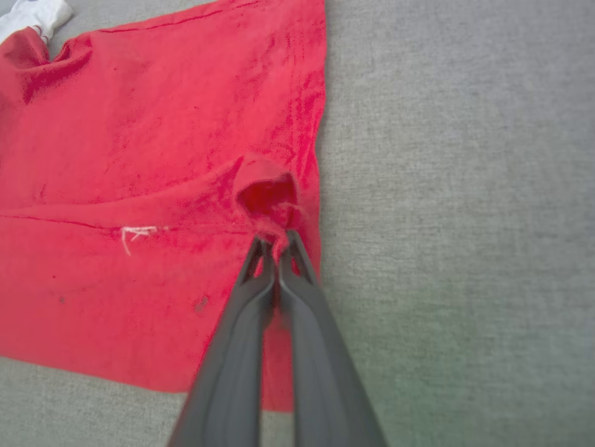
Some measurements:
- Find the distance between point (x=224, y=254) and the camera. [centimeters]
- 13.3 centimeters
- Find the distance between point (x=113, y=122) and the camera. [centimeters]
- 18.0 centimeters
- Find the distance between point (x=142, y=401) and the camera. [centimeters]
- 12.8 centimeters
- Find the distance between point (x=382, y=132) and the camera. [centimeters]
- 14.6 centimeters
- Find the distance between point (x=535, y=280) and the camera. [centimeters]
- 11.8 centimeters
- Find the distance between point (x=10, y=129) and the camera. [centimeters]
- 20.0 centimeters
